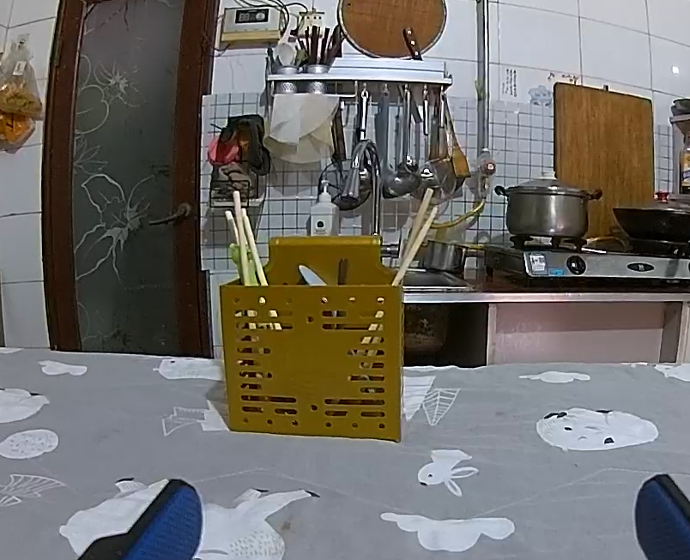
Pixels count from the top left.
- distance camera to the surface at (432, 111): 1.66 m
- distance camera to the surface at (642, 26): 1.69 m
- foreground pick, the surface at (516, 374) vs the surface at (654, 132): the surface at (516, 374)
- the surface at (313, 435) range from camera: 0.43 m
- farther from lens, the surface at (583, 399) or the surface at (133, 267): the surface at (133, 267)
